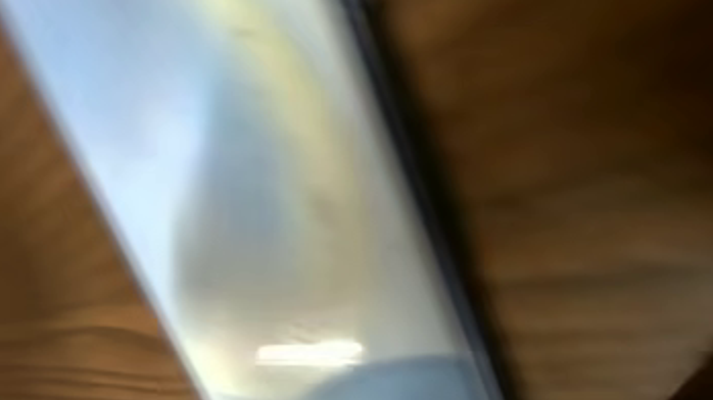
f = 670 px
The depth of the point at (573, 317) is 3.8 inches.
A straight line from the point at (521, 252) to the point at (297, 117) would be 1.5 inches long.
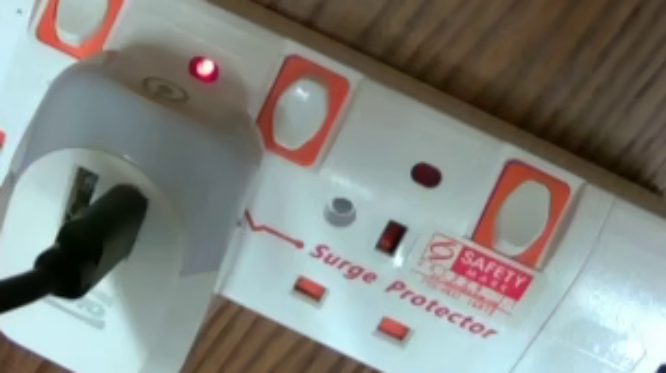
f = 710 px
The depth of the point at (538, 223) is 6.1 inches.
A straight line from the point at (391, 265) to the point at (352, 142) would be 1.2 inches long.
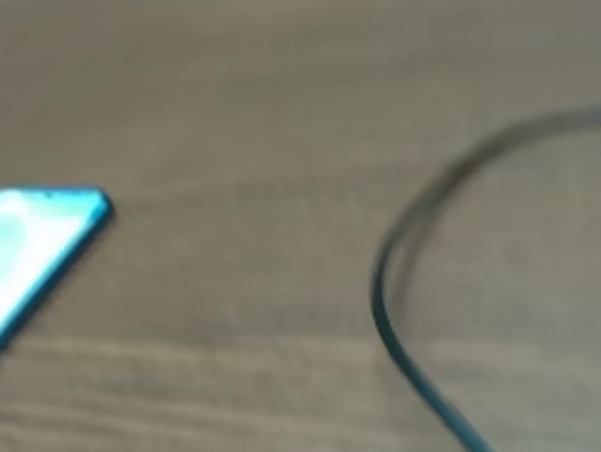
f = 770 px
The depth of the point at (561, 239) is 11.4 inches.
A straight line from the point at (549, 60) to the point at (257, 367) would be 9.0 inches long.
